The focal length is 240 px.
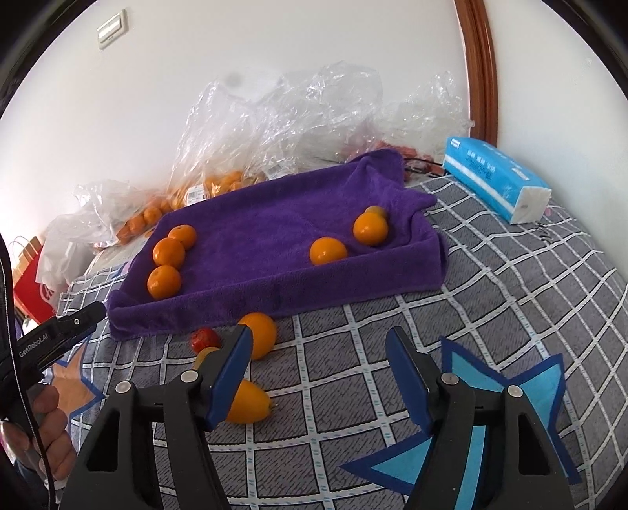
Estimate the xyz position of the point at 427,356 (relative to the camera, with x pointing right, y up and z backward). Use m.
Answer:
(0.042, -0.035, -0.083)

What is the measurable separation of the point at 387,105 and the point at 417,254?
1.335ft

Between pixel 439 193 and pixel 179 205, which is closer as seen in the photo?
pixel 439 193

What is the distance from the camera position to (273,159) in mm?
342

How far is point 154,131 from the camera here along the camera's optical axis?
14.60 inches

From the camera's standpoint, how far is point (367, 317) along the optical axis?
0.180m

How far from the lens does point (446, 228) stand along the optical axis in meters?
0.244

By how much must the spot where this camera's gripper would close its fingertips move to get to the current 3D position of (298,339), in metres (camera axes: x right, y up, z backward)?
(-0.017, -0.018, -0.050)

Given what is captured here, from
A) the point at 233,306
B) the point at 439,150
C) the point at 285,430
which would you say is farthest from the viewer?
the point at 439,150

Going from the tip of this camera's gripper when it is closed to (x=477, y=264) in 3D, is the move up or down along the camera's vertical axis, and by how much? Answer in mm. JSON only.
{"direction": "up", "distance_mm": 39}

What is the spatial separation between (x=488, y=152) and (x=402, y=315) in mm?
255

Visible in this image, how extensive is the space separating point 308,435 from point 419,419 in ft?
0.275

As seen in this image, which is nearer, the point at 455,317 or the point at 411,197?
the point at 455,317

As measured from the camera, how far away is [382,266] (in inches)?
7.00

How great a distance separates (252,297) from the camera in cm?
18.1

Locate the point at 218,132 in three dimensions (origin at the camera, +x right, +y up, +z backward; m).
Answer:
(-0.182, 0.243, -0.361)

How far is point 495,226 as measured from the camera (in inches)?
8.37

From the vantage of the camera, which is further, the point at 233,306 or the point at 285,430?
the point at 233,306

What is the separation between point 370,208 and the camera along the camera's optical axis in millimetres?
249

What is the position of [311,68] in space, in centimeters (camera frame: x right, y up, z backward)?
(-1.5, 38.8, -35.2)

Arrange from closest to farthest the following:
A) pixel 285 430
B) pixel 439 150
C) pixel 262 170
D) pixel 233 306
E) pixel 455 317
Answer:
pixel 285 430 < pixel 455 317 < pixel 233 306 < pixel 262 170 < pixel 439 150

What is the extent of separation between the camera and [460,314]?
160 mm

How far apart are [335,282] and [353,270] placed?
0.017 meters

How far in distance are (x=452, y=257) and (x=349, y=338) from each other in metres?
0.121

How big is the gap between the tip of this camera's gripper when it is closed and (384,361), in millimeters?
56

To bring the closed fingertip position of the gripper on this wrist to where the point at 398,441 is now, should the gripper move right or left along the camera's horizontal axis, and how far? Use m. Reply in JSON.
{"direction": "right", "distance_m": 0.045}

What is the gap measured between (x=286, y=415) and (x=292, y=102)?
370 millimetres
